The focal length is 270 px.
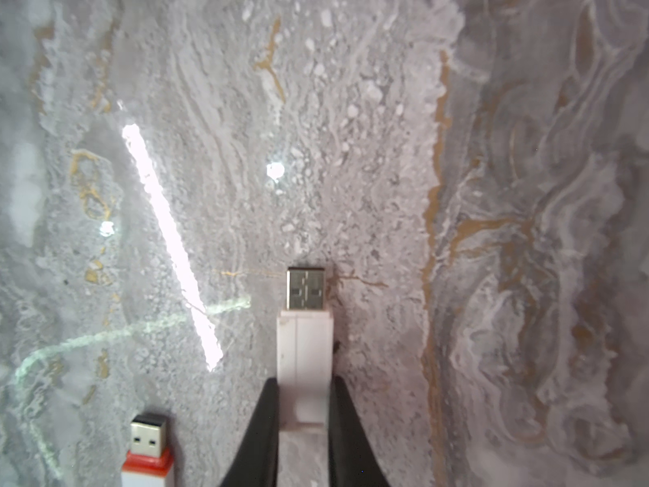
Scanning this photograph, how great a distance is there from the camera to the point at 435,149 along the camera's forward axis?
82 millimetres

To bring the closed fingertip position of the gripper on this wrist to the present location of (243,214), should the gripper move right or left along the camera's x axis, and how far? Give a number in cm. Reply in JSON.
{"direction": "left", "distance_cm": 1.8}

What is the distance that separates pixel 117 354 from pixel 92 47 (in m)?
0.10

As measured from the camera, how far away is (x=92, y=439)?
10.1cm

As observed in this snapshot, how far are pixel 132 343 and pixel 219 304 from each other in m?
0.04

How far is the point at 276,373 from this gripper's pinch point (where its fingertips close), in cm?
1.1

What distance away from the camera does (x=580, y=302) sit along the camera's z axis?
3.61 inches

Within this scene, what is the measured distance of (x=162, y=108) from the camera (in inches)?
3.08

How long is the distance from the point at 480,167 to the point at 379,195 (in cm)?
2.9

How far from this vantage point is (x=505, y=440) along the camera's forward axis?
0.10m

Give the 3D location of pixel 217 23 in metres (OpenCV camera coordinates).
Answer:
(-0.031, -0.058, 0.074)

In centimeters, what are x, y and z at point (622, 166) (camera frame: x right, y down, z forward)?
(8.3, -2.0, 8.4)

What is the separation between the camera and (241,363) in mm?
95

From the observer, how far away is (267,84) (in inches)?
3.06

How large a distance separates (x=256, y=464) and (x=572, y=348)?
10.1 centimetres

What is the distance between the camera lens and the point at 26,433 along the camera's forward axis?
10.0 centimetres

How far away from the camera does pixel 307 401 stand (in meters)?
0.09

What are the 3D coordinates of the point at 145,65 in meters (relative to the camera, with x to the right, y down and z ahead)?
(-0.053, -0.049, 0.076)

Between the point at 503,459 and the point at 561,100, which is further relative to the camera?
the point at 503,459

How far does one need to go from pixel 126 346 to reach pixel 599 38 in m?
0.17

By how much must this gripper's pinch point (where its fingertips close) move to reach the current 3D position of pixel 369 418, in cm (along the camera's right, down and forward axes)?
(2.3, 0.8, 0.4)

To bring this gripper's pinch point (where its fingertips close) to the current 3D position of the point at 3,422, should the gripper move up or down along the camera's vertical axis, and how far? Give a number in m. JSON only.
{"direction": "down", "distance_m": 0.018}

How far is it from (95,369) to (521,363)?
14.9 centimetres
